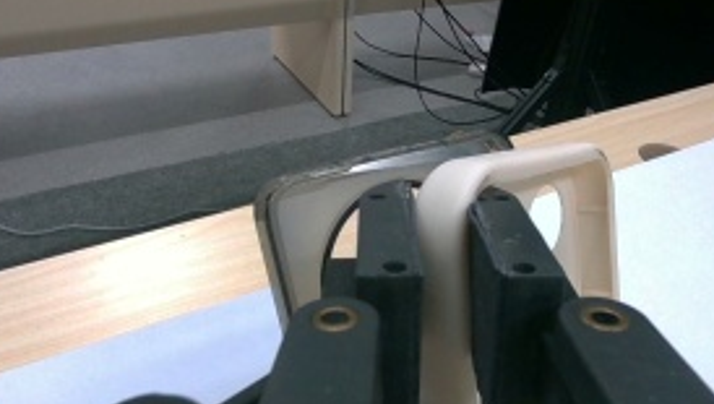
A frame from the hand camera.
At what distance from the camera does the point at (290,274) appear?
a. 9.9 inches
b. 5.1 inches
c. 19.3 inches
b
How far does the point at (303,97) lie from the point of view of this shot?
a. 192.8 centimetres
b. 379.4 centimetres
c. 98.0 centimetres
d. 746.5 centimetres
a
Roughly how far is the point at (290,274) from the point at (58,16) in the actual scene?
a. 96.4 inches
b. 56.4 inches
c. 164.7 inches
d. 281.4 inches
b
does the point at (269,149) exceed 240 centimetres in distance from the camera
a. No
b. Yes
a
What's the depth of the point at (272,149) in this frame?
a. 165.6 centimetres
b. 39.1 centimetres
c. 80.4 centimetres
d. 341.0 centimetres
a
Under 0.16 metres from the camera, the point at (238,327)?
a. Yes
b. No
b
